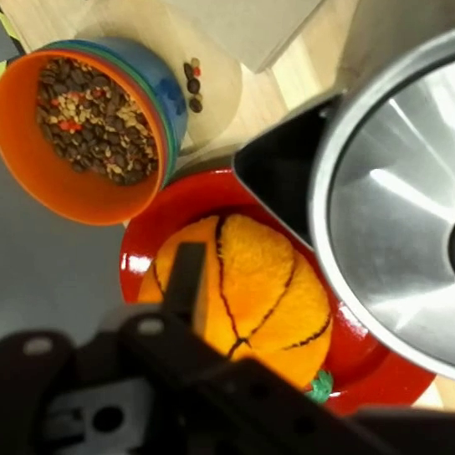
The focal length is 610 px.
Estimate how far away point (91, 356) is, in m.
0.111
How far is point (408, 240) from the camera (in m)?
0.171
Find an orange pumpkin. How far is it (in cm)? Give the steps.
Location: (266, 298)
Edge pixels: (163, 243), (330, 338)
Apparent size = sqrt((330 - 163)^2 + (338 - 243)^2) = 192 px
Real size ≈ 13.1 cm
Depth = focal length * real size / apparent size = 610 * 13.1 / 192 = 41.6 cm
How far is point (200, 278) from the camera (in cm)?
13.5
